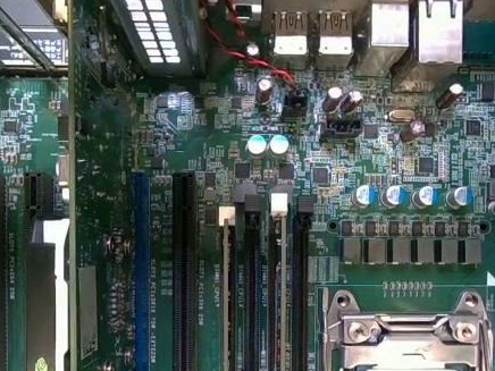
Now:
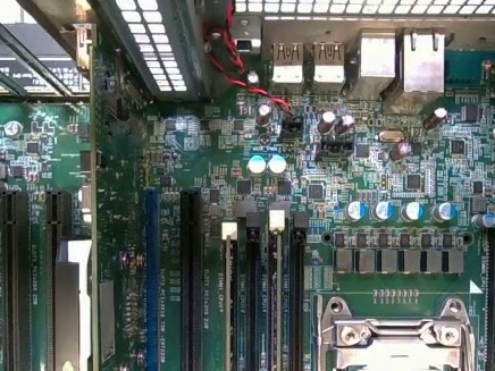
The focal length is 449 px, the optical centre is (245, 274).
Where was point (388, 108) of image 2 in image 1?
[399, 85]
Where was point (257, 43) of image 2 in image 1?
[257, 9]
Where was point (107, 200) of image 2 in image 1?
[88, 173]
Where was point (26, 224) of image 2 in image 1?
[2, 209]
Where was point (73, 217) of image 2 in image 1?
[54, 202]
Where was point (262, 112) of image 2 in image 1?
[263, 87]
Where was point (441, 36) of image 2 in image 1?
[459, 2]
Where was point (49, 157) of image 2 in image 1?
[28, 136]
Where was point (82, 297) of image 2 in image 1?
[58, 283]
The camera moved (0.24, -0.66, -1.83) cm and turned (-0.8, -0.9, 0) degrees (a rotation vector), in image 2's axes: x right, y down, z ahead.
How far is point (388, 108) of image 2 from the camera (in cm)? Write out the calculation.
Match in image 1: (399, 85)
Lens distortion: small
With the camera's turn undone = (399, 85) rotated by (0.8, 0.9, 0) degrees = (408, 76)
Parallax in y = 76 − 108 = -32 px
Pixels from centre = 76 − 274 = -198 px
Depth = (focal length × move down − pixels from centre × move ahead) ÷ parallax = (449 × (-0.66) − (-198) × (-1.83)) ÷ (-32) = (-296.34 − 362.34) ÷ (-32) = -658.68 ÷ (-32) = 20.6 cm
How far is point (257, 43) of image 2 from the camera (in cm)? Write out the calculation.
Match in image 1: (257, 9)
Lens distortion: small
With the camera's turn undone = (257, 9) rotated by (0.8, 0.9, 0) degrees = (264, 0)
Parallax in y = 0 − 43 = -43 px
Pixels from centre = 0 − 274 = -274 px
Depth = (focal length × move down − pixels from centre × move ahead) ÷ parallax = (449 × (-0.66) − (-274) × (-1.83)) ÷ (-43) = (-296.34 − 501.42) ÷ (-43) = -797.76 ÷ (-43) = 18.6 cm
